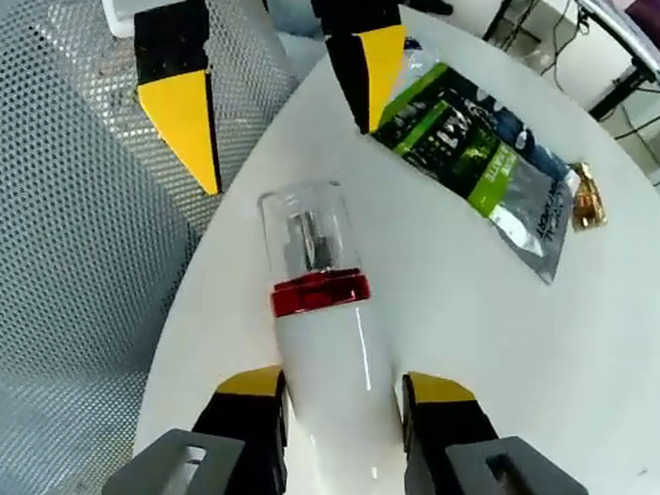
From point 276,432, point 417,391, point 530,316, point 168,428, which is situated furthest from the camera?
point 530,316

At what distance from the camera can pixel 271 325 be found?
0.419ft

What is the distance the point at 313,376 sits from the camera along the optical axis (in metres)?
0.090

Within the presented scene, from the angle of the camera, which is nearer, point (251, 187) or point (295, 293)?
point (295, 293)

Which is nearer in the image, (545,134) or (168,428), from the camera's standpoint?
(168,428)

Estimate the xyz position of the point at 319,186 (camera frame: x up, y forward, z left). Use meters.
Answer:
(0.032, 0.147, 0.006)

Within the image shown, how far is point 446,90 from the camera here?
17.7 cm

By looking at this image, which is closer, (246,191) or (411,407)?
(411,407)

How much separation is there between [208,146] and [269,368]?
8.4cm

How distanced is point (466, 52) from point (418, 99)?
4.46 inches

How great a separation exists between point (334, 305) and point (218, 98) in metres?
0.134

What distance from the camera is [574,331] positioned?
5.43 inches

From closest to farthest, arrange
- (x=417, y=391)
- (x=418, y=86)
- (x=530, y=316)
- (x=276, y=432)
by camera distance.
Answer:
(x=276, y=432)
(x=417, y=391)
(x=530, y=316)
(x=418, y=86)

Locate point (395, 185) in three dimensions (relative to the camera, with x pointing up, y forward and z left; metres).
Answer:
(0.035, 0.152, -0.036)

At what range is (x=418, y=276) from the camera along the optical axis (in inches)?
5.49

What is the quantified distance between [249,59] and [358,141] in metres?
0.087

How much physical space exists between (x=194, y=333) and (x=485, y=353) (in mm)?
152

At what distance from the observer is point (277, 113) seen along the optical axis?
16.7cm

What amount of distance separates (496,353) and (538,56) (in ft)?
6.524

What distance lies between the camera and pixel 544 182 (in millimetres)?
162

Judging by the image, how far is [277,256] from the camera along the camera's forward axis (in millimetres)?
134

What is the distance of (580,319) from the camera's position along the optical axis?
0.141 meters

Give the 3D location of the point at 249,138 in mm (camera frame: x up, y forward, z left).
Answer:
(66, 159, 49)
